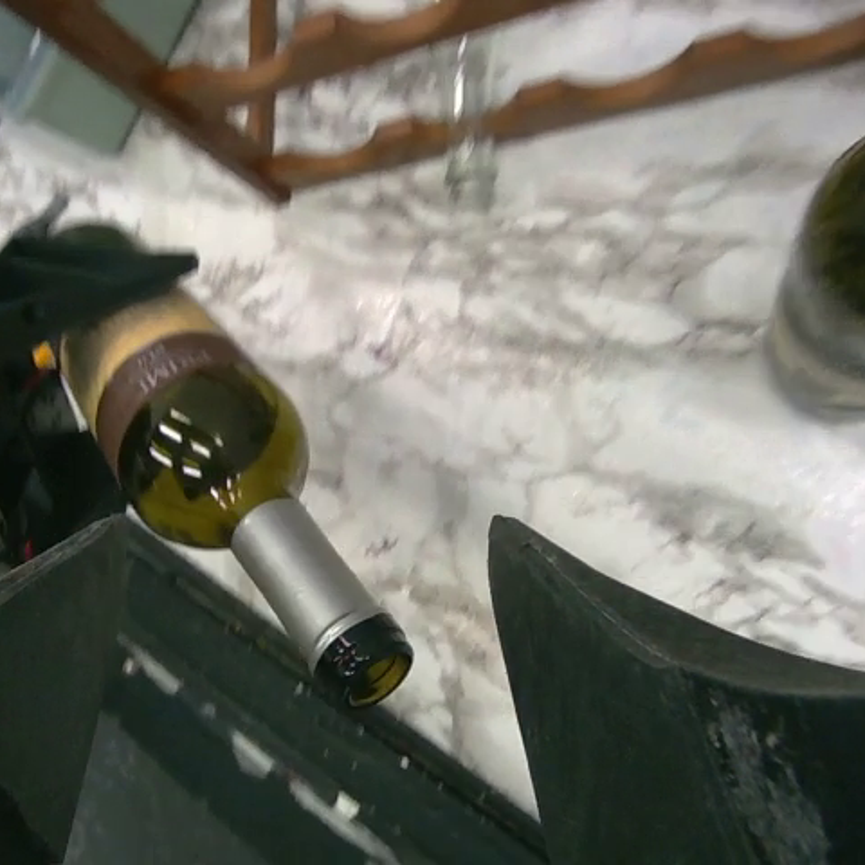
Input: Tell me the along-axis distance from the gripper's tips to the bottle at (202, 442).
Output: Around 8 centimeters
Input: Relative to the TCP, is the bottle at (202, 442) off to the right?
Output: No
